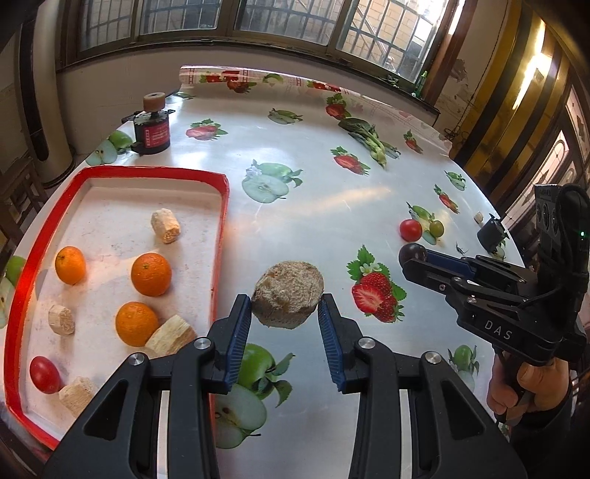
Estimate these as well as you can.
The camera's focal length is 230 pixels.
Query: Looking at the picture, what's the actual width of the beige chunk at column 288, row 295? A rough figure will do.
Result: Probably around 3 centimetres.
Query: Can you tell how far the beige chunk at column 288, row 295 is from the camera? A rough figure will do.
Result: Depth: 11 centimetres.
